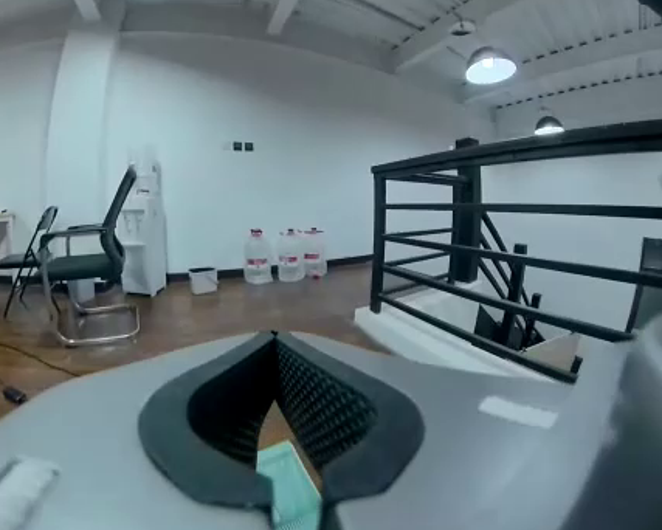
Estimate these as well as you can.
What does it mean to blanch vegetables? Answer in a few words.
Boil briefly, then cool in ice water.

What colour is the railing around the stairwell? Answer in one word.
Black

In this picture, how far from the camera is the surface at (86, 285) (inches)? Digits only.
39.0

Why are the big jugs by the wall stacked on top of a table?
They aren't; they're standing on the floor.

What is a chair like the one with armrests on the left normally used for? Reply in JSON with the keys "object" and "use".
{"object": "chair", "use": "sitting on"}

